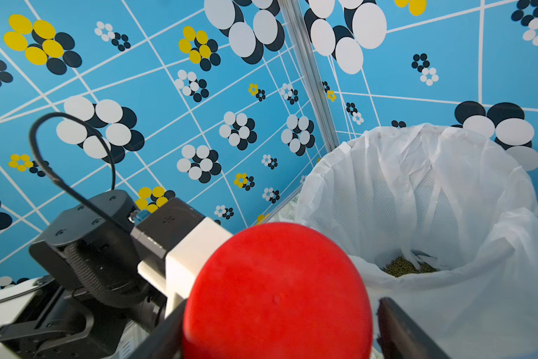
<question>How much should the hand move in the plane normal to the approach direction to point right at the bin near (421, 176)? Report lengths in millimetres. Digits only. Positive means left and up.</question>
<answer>-209, -67</answer>
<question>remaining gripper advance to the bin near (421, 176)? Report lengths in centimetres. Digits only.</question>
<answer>26</answer>
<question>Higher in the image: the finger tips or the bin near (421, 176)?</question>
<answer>The bin near (421, 176).</answer>
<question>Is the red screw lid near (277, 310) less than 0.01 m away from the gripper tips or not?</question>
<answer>No.</answer>
